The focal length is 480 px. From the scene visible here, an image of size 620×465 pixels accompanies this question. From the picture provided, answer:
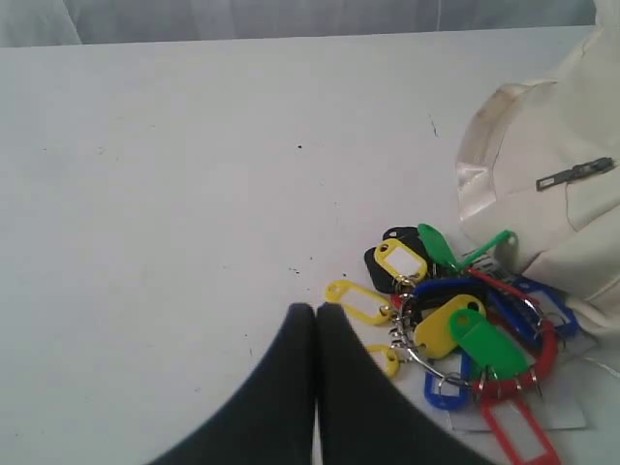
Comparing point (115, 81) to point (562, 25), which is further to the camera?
point (562, 25)

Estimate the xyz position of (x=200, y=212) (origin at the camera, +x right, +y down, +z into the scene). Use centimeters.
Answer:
(-8.7, 0.1, 38.2)

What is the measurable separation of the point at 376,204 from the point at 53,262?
0.24 m

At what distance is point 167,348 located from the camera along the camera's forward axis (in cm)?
28.2

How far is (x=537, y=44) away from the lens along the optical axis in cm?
63.2

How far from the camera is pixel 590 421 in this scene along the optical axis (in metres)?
0.24

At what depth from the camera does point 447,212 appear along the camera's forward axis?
0.37 metres

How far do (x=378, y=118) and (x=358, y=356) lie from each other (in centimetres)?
42.8

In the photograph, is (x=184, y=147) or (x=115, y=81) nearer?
(x=184, y=147)

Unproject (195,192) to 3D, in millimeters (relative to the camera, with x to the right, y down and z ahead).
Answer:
(-97, -16, 405)

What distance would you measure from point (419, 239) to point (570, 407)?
12.5 cm

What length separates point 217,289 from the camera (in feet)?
1.04

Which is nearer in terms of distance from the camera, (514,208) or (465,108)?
(514,208)

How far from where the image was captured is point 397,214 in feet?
1.21

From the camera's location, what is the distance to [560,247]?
0.847ft

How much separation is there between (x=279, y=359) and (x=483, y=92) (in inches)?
20.02

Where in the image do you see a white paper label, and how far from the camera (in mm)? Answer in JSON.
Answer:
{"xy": [518, 428], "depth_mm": 235}

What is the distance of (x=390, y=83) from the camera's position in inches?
21.98
